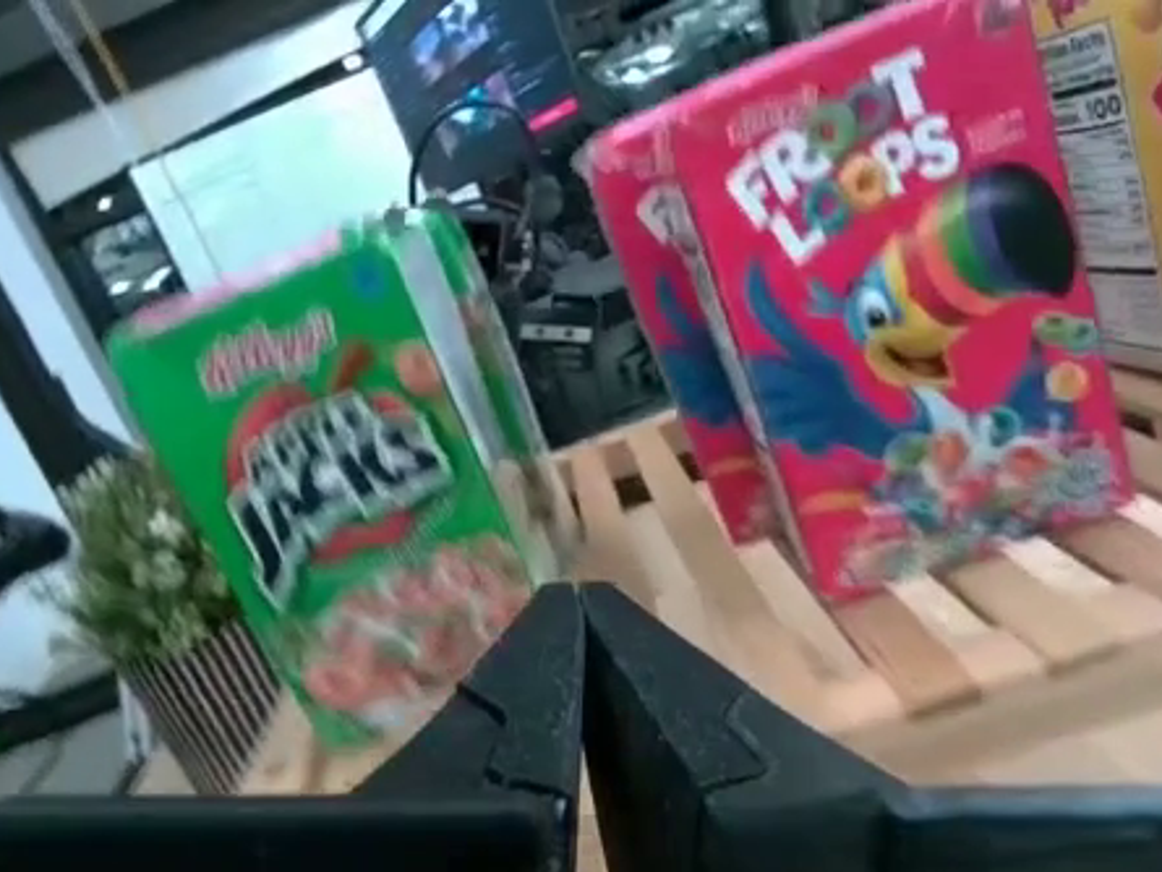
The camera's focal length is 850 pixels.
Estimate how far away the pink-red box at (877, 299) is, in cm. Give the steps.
Physical span ≈ 7.4 cm
Edges: (732, 346), (1077, 235)
Apparent span = √((1077 - 732)² + (346 - 235)²) = 362 px
Distance = focal length × physical span / apparent span = 850 × 7.4 / 362 = 17.4 cm
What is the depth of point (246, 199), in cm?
379.6
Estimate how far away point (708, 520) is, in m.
0.276
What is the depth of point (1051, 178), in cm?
17.3
